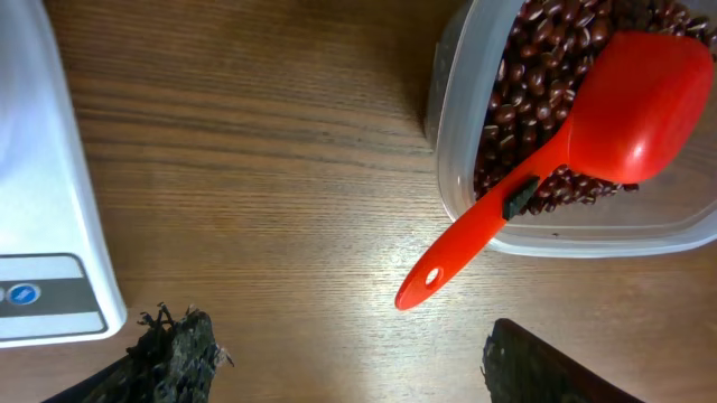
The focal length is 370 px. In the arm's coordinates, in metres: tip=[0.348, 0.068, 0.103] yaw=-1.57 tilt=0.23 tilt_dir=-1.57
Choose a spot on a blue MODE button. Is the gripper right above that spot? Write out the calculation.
Blue MODE button: at (24, 294)
Going straight down, the gripper lands at: (309, 180)
Error right in the picture: about -0.138 m
Error up in the picture: about -0.038 m
Picture right, in the arm's axes = (cos(yaw), sin(yaw)) = (cos(-1.57), sin(-1.57)) = (0.001, -1.000)
Picture up, in the arm's axes = (-sin(yaw), cos(yaw)) = (1.000, 0.001)
Move = error right * picture right + error up * picture up = -0.138 * (0.001, -1.000) + (-0.038) * (1.000, 0.001) = (-0.038, 0.138) m
Target = tip + move = (0.348, 0.068) + (-0.038, 0.138) = (0.310, 0.206) m
Length of the move = sqrt((-0.038)^2 + 0.138^2) = 0.143 m
Lined up (within 0.02 m)? 0.143 >= 0.02, so no
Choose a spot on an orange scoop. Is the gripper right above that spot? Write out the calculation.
Orange scoop: at (618, 140)
Going straight down, the gripper lands at: (309, 180)
Error right in the picture: about 0.106 m
Error up in the picture: about 0.037 m
Picture right, in the arm's axes = (cos(yaw), sin(yaw)) = (cos(-1.57), sin(-1.57)) = (0.001, -1.000)
Picture up, in the arm's axes = (-sin(yaw), cos(yaw)) = (1.000, 0.001)
Move = error right * picture right + error up * picture up = 0.106 * (0.001, -1.000) + 0.037 * (1.000, 0.001) = (0.037, -0.106) m
Target = tip + move = (0.348, 0.068) + (0.037, -0.106) = (0.385, -0.038) m
Length of the move = sqrt(0.037^2 + (-0.106)^2) = 0.112 m
Lined up (within 0.02 m)? 0.112 >= 0.02, so no
